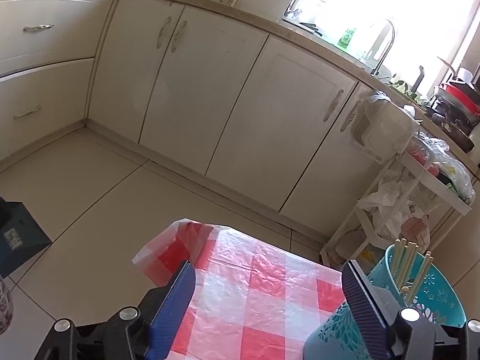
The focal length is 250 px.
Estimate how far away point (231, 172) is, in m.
1.083
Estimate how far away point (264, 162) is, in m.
1.038
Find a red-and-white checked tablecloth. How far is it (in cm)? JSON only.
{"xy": [245, 325], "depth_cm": 25.9}
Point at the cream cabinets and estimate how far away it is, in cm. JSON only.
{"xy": [252, 98], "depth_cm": 90.7}
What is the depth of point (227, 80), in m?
0.880
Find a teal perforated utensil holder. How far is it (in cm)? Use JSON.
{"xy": [346, 344], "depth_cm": 20.0}
